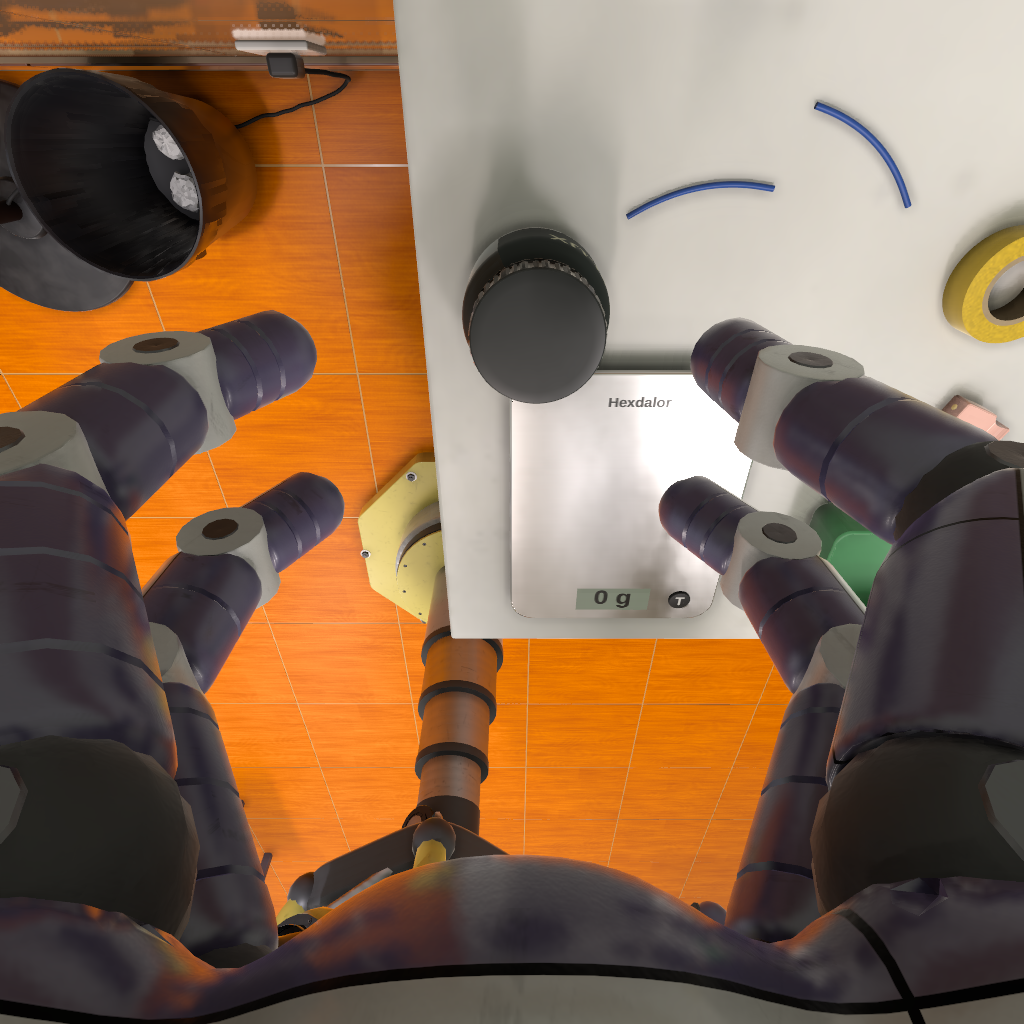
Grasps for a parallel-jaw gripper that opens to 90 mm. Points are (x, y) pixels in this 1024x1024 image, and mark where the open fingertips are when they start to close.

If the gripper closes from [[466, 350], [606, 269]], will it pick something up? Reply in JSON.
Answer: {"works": true}

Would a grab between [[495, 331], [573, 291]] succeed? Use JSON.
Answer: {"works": false, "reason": "too_narrow"}

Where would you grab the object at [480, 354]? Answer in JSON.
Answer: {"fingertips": [[454, 323], [620, 301]]}

